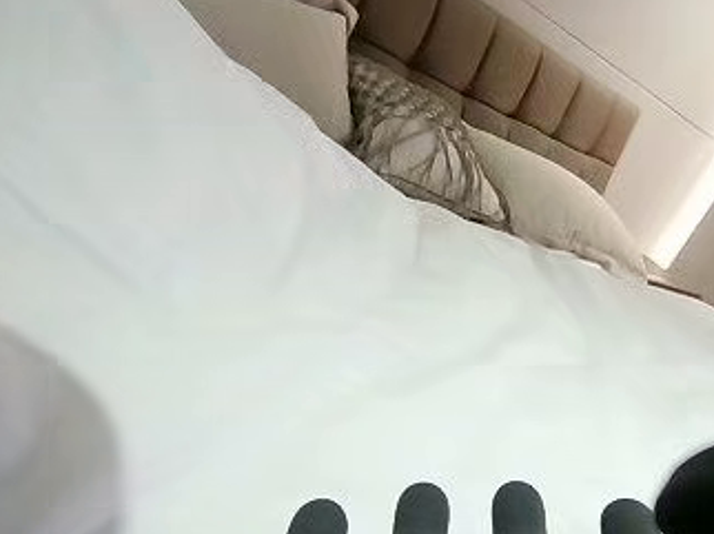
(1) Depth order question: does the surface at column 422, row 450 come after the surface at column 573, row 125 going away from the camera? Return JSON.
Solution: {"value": false}
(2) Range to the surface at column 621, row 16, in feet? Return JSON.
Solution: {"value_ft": 6.5}
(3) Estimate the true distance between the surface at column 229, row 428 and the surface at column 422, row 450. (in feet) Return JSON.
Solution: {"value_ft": 0.4}
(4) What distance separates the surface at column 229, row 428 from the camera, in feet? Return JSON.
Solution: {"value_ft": 1.2}
